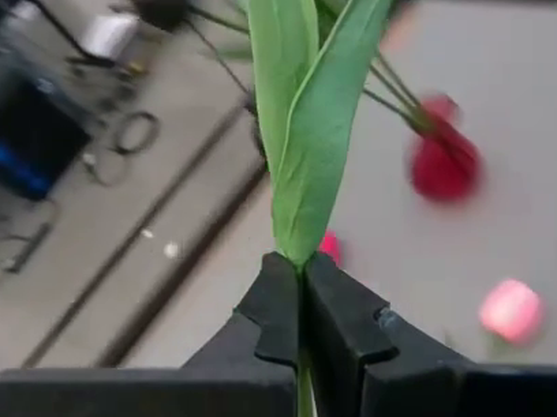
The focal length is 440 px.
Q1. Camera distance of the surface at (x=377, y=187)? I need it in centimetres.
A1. 49.1 centimetres

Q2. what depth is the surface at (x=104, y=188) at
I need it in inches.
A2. 82.9 inches

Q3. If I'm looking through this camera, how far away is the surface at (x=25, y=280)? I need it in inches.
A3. 78.1 inches

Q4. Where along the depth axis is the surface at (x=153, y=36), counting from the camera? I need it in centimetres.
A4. 262.0 centimetres

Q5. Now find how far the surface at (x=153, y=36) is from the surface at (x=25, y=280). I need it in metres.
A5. 1.579 metres

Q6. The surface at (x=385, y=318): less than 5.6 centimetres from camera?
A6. no

